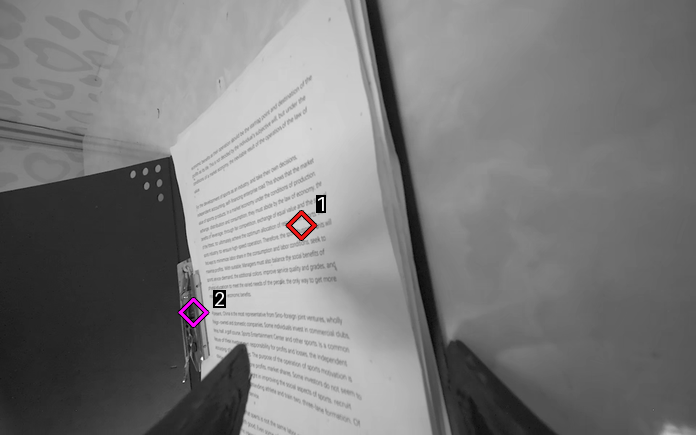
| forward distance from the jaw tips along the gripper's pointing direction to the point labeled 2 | 10 cm |
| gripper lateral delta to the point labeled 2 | 14 cm left |
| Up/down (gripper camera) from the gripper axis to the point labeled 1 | up |
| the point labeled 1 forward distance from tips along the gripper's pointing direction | 6 cm |
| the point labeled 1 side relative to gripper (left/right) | left |
